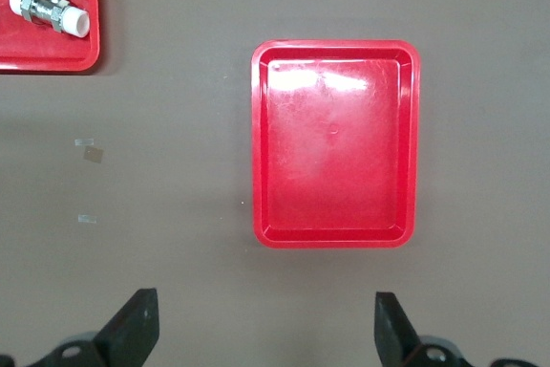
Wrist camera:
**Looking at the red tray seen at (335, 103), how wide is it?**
26.1 cm.

